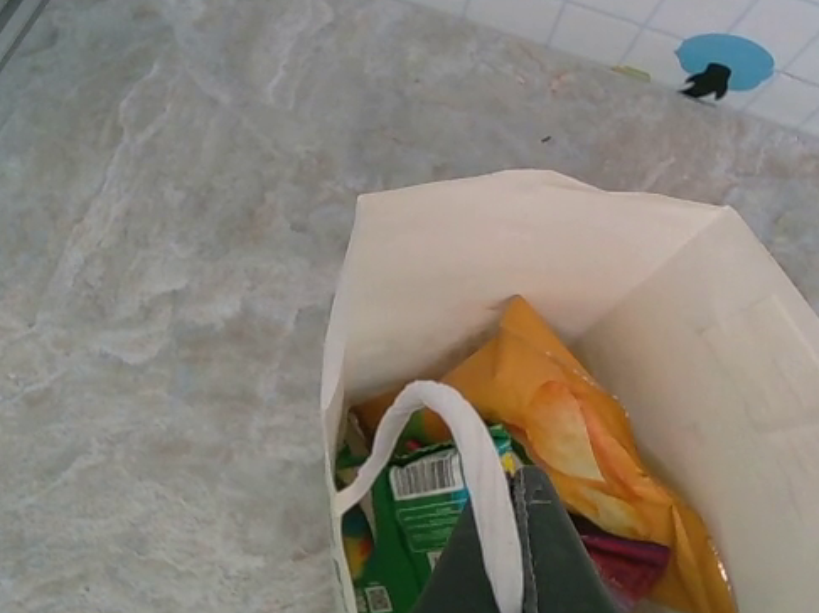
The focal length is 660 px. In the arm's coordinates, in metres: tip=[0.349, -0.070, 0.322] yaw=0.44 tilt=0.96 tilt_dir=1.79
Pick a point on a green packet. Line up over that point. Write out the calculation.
Green packet: at (408, 507)
Spot straight below the gripper: (364, 558)
Error right in the image ≈ 0.016 m
Error up in the image ≈ 0.020 m
Image right, in the arm's axes = (cos(yaw), sin(yaw)) = (cos(0.44), sin(0.44)) = (0.905, 0.426)
Image up, in the arm's axes = (-sin(yaw), cos(yaw)) = (-0.426, 0.905)
Move = error right × image right + error up × image up = 0.016 × (0.905, 0.426) + 0.020 × (-0.426, 0.905) = (0.006, 0.025) m
New position = tip + move = (0.349, -0.070) + (0.006, 0.025) = (0.355, -0.045) m
Length of the move = √(0.006² + 0.025²) = 0.026 m
Lined up before the move (within 0.02 m)? 0.026 ≥ 0.02, so no
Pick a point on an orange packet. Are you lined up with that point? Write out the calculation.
Orange packet: at (582, 448)
Spot straight below the gripper: (364, 558)
Error right in the image ≈ 0.076 m
Error up in the image ≈ 0.039 m
Image right, in the arm's axes = (cos(yaw), sin(yaw)) = (cos(0.44), sin(0.44)) = (0.905, 0.426)
Image up, in the arm's axes = (-sin(yaw), cos(yaw)) = (-0.426, 0.905)
Move = error right × image right + error up × image up = 0.076 × (0.905, 0.426) + 0.039 × (-0.426, 0.905) = (0.052, 0.068) m
New position = tip + move = (0.349, -0.070) + (0.052, 0.068) = (0.401, -0.002) m
Length of the move = √(0.052² + 0.068²) = 0.086 m
Lined up (within 0.02 m)? 0.086 ≥ 0.02, so no
